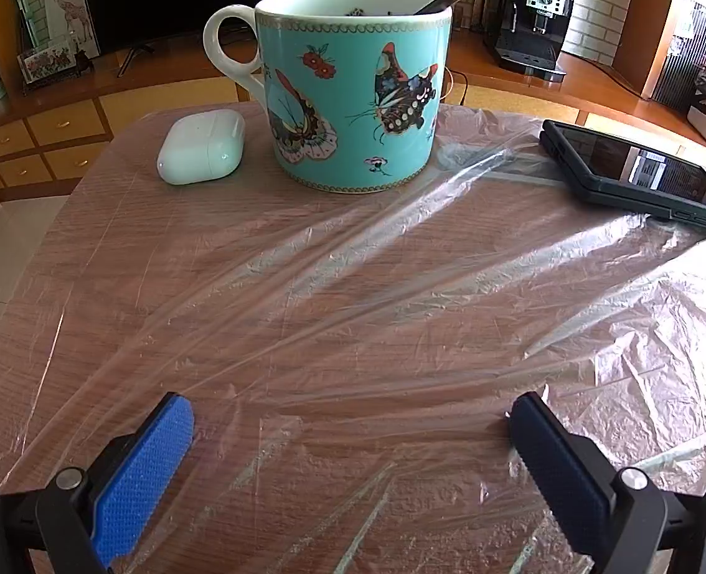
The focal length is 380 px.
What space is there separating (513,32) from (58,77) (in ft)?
5.816

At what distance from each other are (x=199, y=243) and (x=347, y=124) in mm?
76

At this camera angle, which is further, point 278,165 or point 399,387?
point 278,165

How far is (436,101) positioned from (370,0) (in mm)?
71

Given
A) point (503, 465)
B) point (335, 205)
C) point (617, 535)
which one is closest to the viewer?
point (617, 535)

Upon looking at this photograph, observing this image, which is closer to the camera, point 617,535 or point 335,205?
point 617,535

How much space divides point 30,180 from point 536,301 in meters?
2.019

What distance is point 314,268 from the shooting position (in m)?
0.142

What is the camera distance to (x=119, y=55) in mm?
1060

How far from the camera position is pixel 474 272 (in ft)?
0.465

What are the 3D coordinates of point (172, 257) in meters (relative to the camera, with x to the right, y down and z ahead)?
(-0.074, -0.012, 0.145)

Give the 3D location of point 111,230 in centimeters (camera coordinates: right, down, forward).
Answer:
(-11.5, -2.8, 15.5)

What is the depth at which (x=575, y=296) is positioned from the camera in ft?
0.446

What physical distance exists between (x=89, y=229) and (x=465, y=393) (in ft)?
0.598

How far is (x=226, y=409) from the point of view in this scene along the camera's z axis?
10.9 centimetres

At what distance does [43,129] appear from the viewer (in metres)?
1.073

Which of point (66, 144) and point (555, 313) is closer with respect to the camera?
point (555, 313)

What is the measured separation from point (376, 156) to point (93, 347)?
0.136 m

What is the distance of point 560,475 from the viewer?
0.074m

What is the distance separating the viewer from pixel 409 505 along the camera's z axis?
0.093m

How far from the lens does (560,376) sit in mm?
116

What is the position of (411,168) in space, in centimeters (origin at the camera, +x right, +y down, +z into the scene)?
(2.6, -5.4, 16.8)

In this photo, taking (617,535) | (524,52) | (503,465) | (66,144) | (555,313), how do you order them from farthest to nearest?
(66,144)
(524,52)
(555,313)
(503,465)
(617,535)
